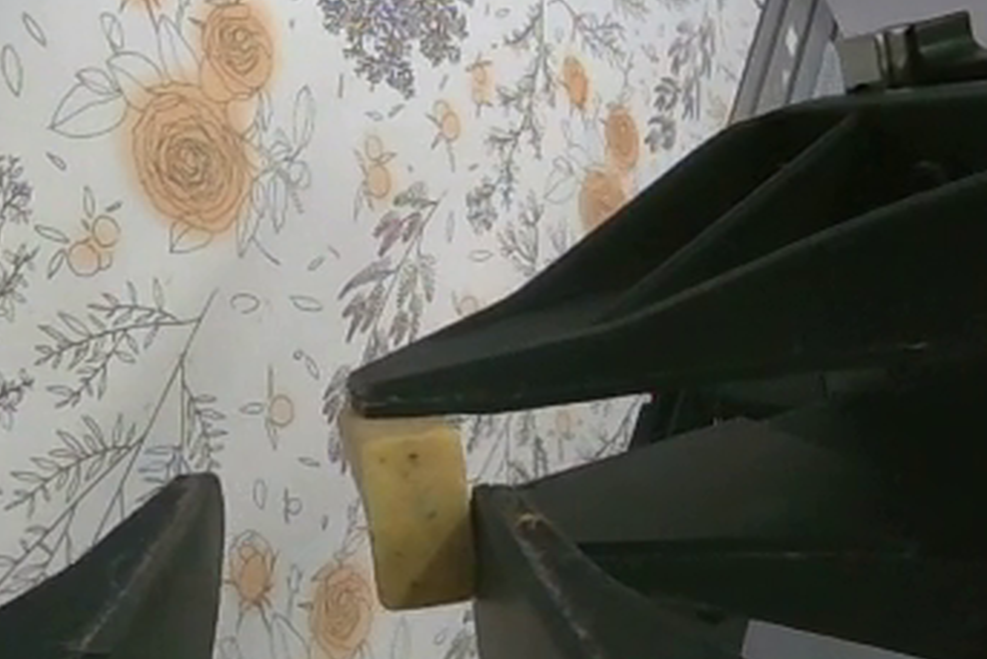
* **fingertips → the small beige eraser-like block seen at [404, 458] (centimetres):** 1.5
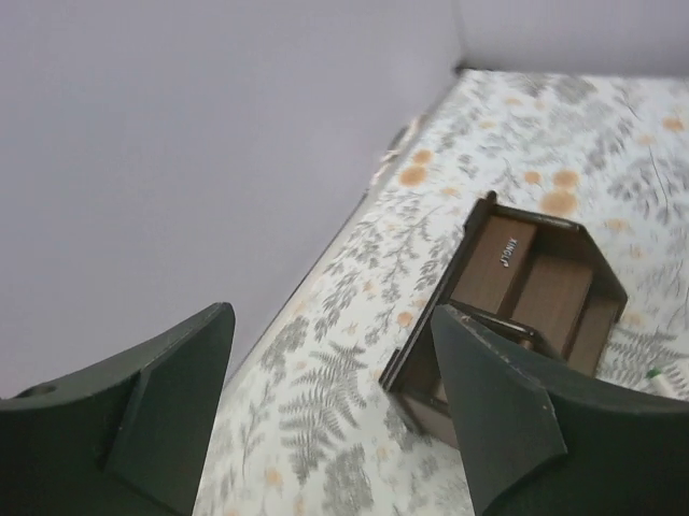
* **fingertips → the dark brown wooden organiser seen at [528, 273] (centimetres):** 27.9
